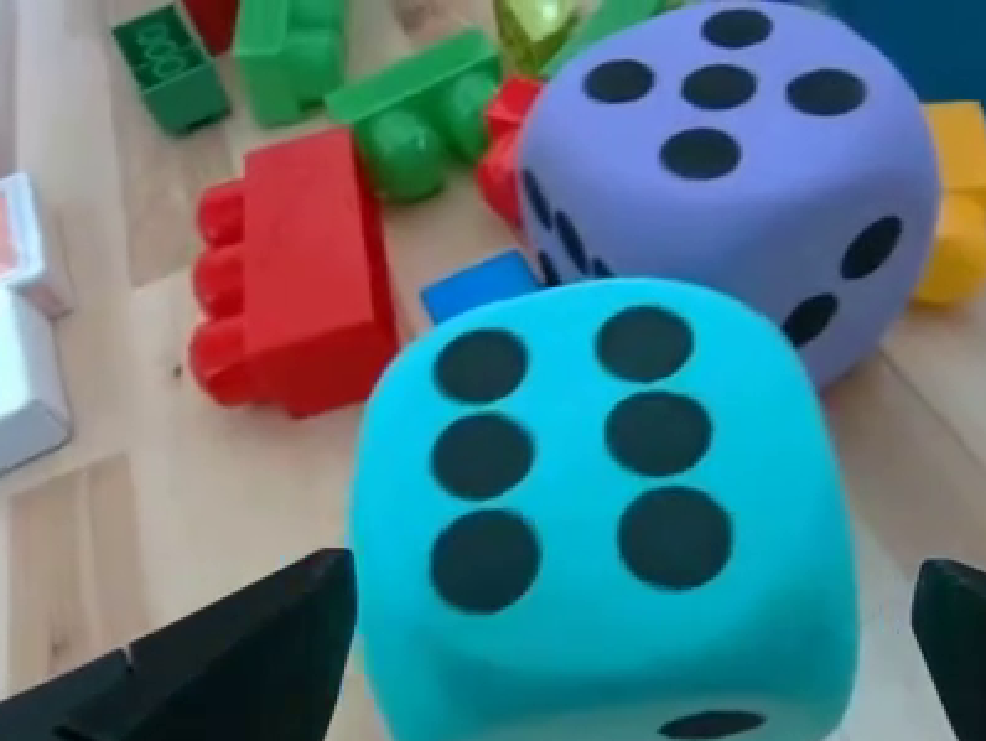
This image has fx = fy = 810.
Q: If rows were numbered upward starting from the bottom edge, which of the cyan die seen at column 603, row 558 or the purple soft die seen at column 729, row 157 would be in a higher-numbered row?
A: The purple soft die.
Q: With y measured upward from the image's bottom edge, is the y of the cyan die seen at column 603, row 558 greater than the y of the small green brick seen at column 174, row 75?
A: No.
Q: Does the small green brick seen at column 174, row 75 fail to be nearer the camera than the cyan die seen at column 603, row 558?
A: Yes.
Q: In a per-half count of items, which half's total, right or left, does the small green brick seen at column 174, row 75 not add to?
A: Right.
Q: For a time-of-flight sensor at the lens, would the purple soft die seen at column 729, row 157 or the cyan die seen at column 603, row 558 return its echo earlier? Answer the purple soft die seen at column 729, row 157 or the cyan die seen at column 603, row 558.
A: The cyan die.
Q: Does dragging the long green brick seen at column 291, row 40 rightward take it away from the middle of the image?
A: No.
